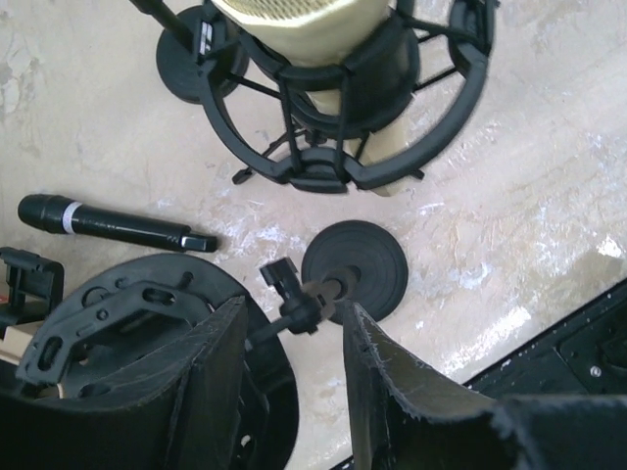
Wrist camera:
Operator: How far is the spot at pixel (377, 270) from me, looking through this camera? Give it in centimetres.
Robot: 43.0
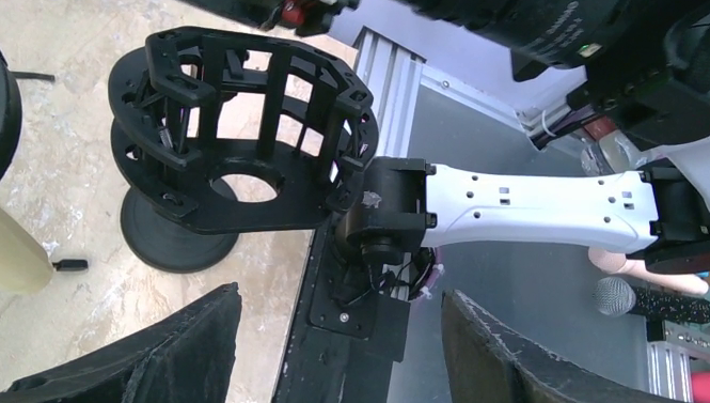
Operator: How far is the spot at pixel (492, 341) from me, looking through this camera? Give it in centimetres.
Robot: 9.5
